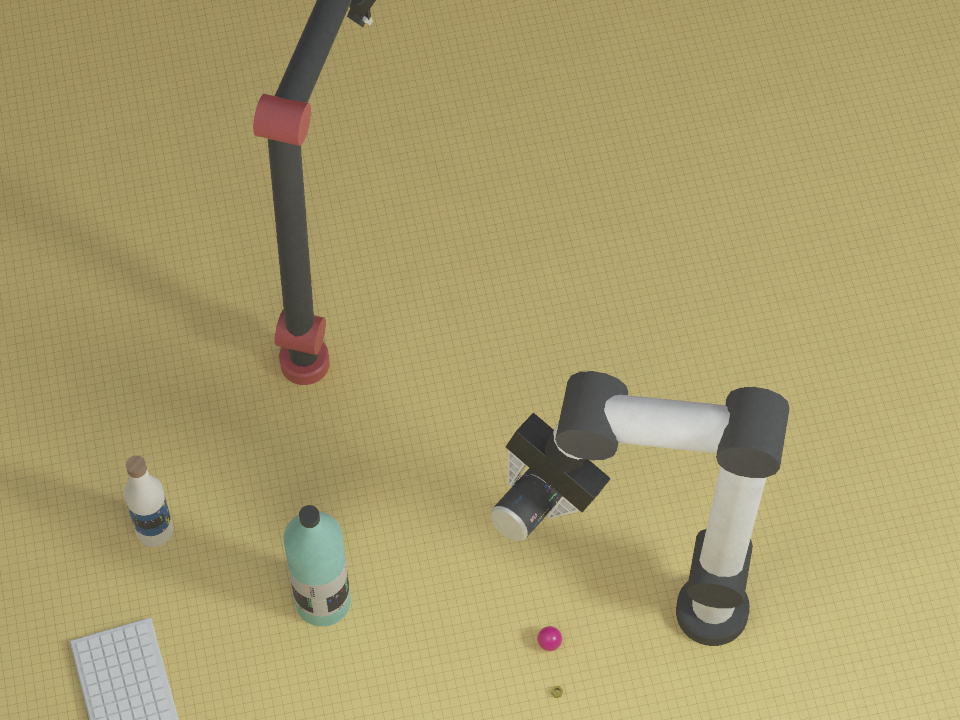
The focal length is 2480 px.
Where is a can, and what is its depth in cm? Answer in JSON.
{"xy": [524, 506], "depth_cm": 361.2}
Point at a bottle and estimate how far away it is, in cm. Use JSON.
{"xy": [317, 567], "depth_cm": 368.7}
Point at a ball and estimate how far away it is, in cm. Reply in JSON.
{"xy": [549, 638], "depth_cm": 382.4}
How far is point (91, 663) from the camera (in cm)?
383.3
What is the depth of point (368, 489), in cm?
399.5
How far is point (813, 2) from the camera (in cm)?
446.6
